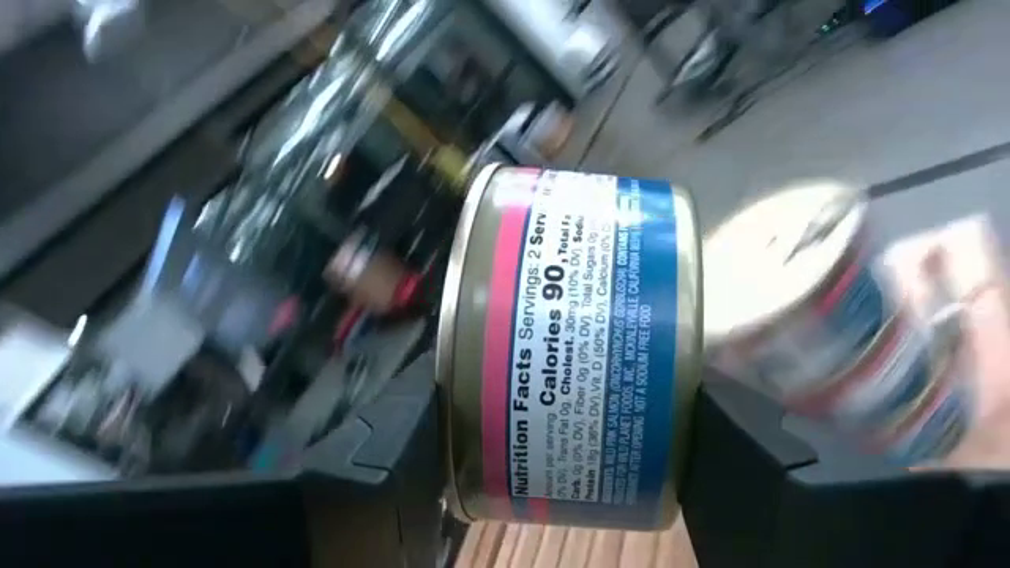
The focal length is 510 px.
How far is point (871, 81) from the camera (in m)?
2.238
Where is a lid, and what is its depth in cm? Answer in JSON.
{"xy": [777, 246], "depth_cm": 22.1}
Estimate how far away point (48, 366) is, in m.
2.676
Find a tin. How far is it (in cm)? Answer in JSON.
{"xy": [570, 363], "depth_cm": 8.7}
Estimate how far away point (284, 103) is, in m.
3.615
